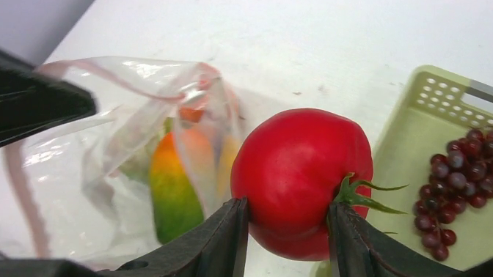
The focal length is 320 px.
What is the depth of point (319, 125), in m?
0.14
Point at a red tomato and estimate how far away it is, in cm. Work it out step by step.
Pixel: (306, 148)
Edge pixels: (261, 244), (332, 114)
Size in the image = sqrt((332 - 261)**2 + (244 - 114)**2) = 148 px
True size ~ 7.0 cm
Depth = focal length * true size / size in the image = 320 * 7.0 / 148 = 15.1 cm
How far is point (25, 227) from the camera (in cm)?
47.5
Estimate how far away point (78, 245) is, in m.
0.45
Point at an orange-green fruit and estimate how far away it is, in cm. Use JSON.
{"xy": [178, 212], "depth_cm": 28.9}
